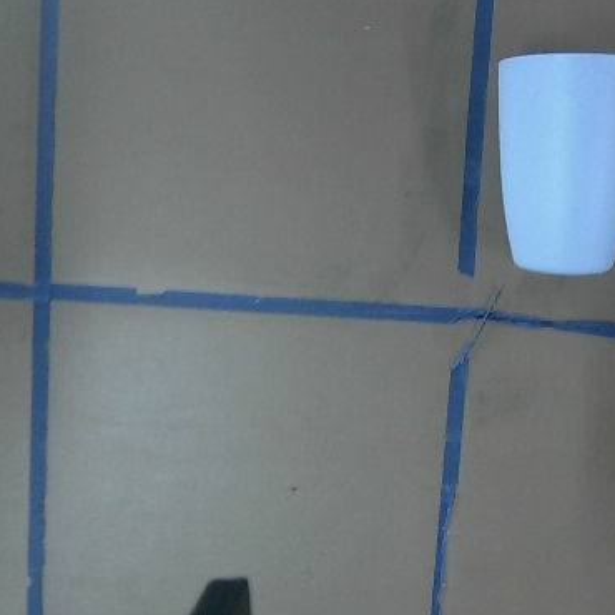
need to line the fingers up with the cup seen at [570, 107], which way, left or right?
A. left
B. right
B
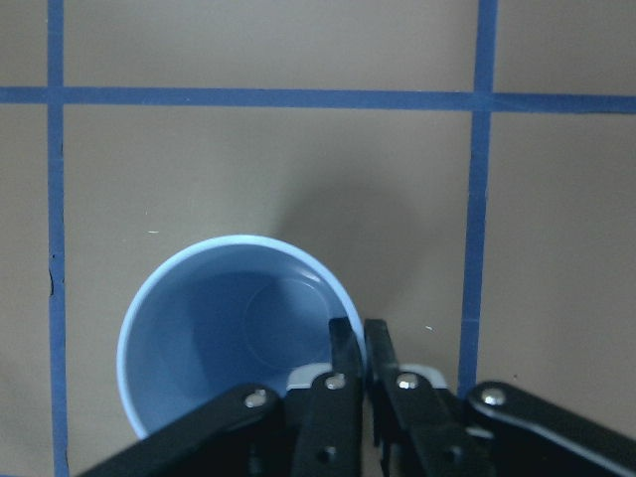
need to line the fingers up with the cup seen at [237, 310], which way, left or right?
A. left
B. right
A
